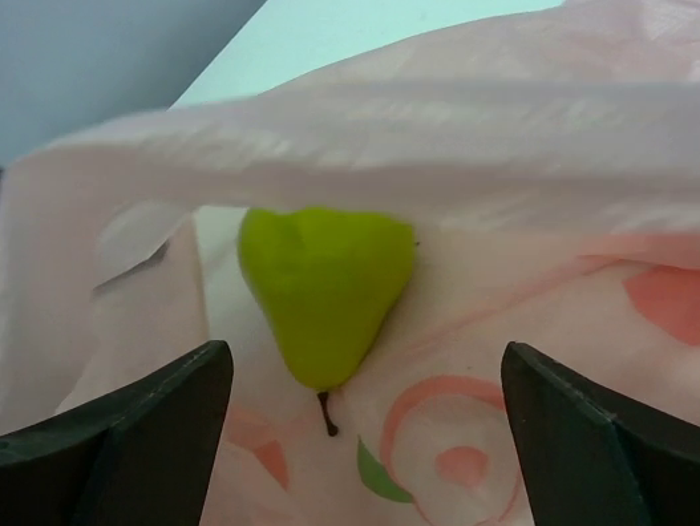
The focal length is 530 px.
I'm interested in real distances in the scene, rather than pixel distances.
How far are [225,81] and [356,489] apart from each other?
0.34 m

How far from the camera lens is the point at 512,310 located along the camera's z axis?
200mm

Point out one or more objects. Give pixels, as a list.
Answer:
- green pear (324,286)

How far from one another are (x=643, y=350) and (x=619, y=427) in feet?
0.34

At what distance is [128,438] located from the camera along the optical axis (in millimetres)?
88

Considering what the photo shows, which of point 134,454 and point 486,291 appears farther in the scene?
point 486,291

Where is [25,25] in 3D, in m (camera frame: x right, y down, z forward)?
(-0.265, -0.194, 0.438)

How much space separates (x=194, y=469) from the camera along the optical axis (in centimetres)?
11.9

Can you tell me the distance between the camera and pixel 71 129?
0.50 metres

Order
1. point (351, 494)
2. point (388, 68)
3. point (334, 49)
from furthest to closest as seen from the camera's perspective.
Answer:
point (334, 49)
point (388, 68)
point (351, 494)

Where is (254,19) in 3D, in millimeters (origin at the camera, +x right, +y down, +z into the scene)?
(-81, -208, 454)

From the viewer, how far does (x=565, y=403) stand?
98mm

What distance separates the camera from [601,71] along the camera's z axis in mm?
230

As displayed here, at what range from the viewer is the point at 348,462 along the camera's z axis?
0.21 metres

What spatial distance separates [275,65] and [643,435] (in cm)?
37.7

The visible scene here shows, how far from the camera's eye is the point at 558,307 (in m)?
0.19

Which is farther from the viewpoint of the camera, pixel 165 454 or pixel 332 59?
pixel 332 59

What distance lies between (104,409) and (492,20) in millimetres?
270
